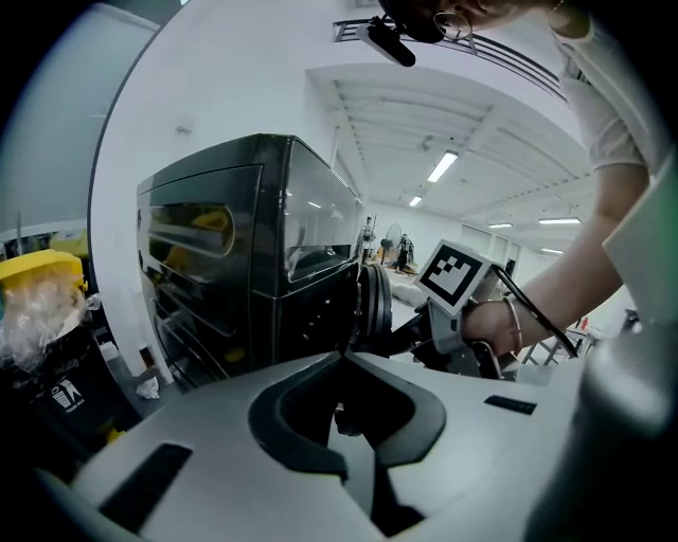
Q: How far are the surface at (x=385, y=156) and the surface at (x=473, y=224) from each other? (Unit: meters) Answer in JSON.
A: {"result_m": 4.98}
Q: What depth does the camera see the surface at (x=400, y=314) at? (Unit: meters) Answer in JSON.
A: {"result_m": 2.56}
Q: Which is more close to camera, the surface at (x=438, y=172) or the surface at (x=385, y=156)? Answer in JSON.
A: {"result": "surface at (x=438, y=172)"}
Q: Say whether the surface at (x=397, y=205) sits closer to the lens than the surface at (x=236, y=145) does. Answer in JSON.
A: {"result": false}
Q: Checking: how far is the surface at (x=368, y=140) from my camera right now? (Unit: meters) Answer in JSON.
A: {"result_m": 2.52}
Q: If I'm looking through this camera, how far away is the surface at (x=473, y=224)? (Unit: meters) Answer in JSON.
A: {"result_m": 5.24}
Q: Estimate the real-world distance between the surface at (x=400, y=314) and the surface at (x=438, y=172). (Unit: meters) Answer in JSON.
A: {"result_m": 2.74}
